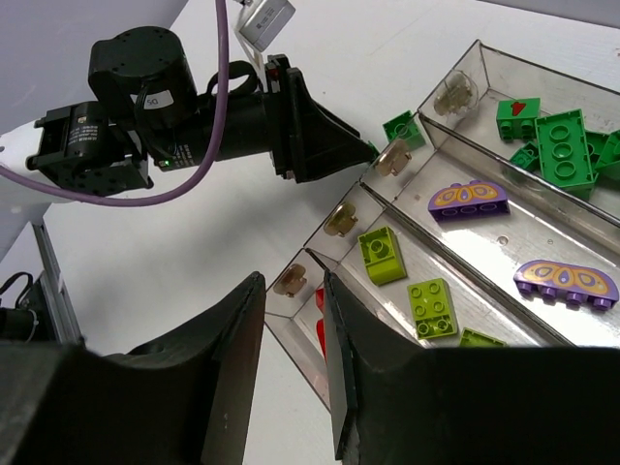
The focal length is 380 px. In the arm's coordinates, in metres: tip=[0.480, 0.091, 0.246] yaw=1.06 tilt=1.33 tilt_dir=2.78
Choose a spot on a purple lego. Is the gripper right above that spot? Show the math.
Purple lego: pixel (577, 285)
Going straight down, the gripper lands at: (434, 347)
Error right in the picture ≈ 0.111 m
Error up in the picture ≈ 0.031 m
Picture right, in the arm's axes = (cos(yaw), sin(yaw)) = (cos(1.06), sin(1.06)) = (0.489, 0.872)
Picture up, in the arm's axes = (-sin(yaw), cos(yaw)) = (-0.872, 0.489)
Move = error right × picture right + error up × picture up = 0.111 × (0.489, 0.872) + 0.031 × (-0.872, 0.489) = (0.027, 0.112) m
Target = tip + move = (0.480, 0.091) + (0.027, 0.112) = (0.507, 0.203) m
Length of the move = √(0.027² + 0.112²) = 0.115 m
Lined up (within 0.02 m)? 0.115 ≥ 0.02, so no
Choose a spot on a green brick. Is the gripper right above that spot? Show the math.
Green brick: pixel (472, 338)
Going straight down, the gripper lands at: (434, 347)
Error right in the picture ≈ 0.035 m
Error up in the picture ≈ 0.003 m
Picture right, in the arm's axes = (cos(yaw), sin(yaw)) = (cos(1.06), sin(1.06)) = (0.489, 0.872)
Picture up, in the arm's axes = (-sin(yaw), cos(yaw)) = (-0.872, 0.489)
Move = error right × picture right + error up × picture up = 0.035 × (0.489, 0.872) + 0.003 × (-0.872, 0.489) = (0.014, 0.032) m
Target = tip + move = (0.480, 0.091) + (0.014, 0.032) = (0.494, 0.123) m
Length of the move = √(0.014² + 0.032²) = 0.035 m
Lined up (within 0.02 m)? 0.035 ≥ 0.02, so no
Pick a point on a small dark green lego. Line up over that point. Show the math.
Small dark green lego: pixel (517, 115)
Going straight down, the gripper lands at: (434, 347)
Error right in the picture ≈ 0.102 m
Error up in the picture ≈ 0.181 m
Picture right, in the arm's axes = (cos(yaw), sin(yaw)) = (cos(1.06), sin(1.06)) = (0.489, 0.872)
Picture up, in the arm's axes = (-sin(yaw), cos(yaw)) = (-0.872, 0.489)
Move = error right × picture right + error up × picture up = 0.102 × (0.489, 0.872) + 0.181 × (-0.872, 0.489) = (-0.108, 0.177) m
Target = tip + move = (0.480, 0.091) + (-0.108, 0.177) = (0.372, 0.268) m
Length of the move = √((-0.108)² + 0.177²) = 0.207 m
Lined up before moving (within 0.02 m)? 0.207 ≥ 0.02, so no
